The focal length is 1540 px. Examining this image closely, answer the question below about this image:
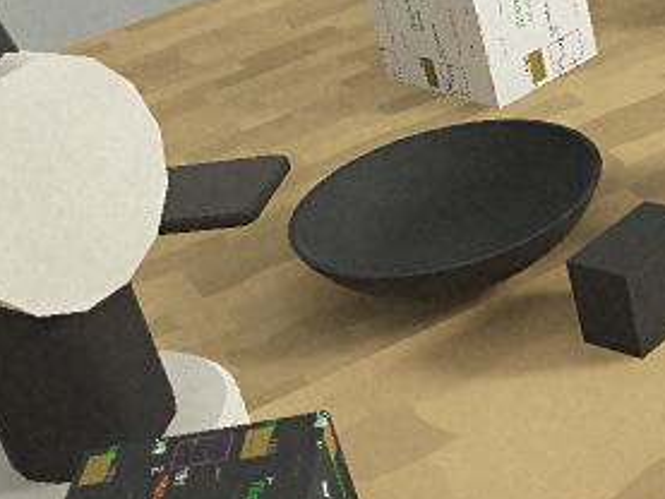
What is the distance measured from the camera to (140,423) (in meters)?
0.586

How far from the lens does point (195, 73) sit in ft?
3.499

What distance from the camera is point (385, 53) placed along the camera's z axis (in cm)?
94.8

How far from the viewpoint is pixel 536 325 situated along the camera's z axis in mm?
658

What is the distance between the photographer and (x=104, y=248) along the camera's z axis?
0.544 meters

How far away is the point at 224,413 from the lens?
0.598 metres
